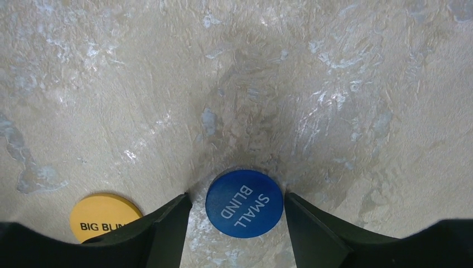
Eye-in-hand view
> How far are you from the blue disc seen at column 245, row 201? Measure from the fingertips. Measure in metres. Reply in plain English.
The blue disc seen at column 245, row 201 lies roughly 0.006m from the fingertips.
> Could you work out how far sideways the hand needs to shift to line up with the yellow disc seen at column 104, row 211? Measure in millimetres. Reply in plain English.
The off-center distance of the yellow disc seen at column 104, row 211 from the gripper centerline is 85mm left.
